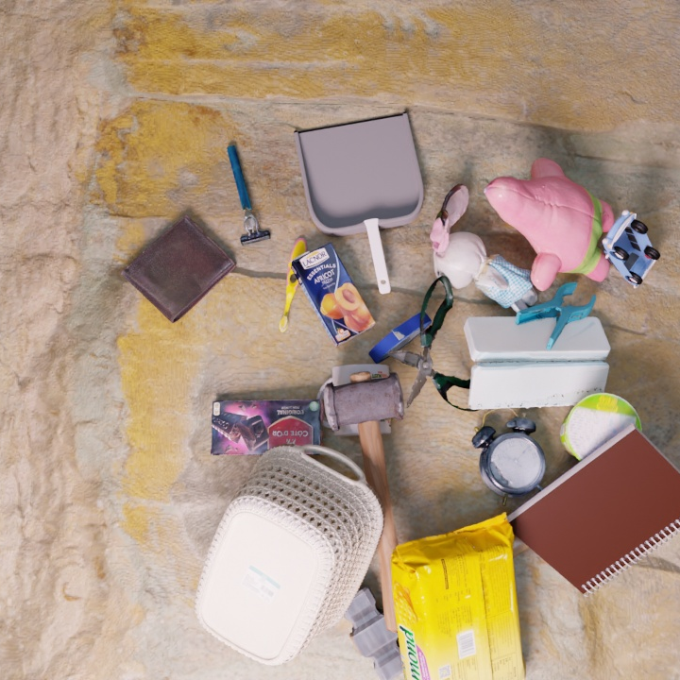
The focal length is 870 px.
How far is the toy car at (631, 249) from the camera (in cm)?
117.1
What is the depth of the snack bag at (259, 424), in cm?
115.4
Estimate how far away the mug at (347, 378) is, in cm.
115.6
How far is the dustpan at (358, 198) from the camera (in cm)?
120.7
